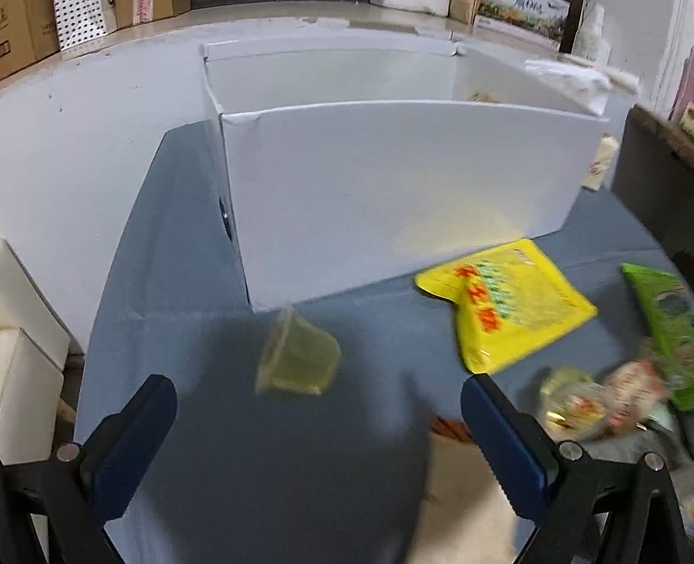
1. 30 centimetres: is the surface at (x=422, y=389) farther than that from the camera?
No.
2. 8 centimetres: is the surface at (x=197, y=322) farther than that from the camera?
Yes.
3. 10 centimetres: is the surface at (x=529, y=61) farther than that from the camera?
Yes.
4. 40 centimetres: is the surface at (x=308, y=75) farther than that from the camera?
No.
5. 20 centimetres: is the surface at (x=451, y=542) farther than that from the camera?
No.
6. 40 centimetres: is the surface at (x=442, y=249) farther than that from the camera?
No.
